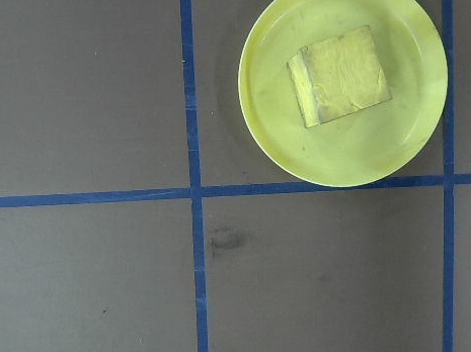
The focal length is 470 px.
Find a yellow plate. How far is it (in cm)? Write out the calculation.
Position in the image: (355, 150)
Edge pixels: (267, 155), (418, 4)
Apparent size = √((418 − 267)² + (155 − 4)²) = 214 px
True size ≈ 18.5 cm
Distance from the camera = focal length × true size / apparent size = 470 × 18.5 / 214 = 40.6 cm
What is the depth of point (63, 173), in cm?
43.4
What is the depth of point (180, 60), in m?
0.425
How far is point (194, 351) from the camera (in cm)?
45.4
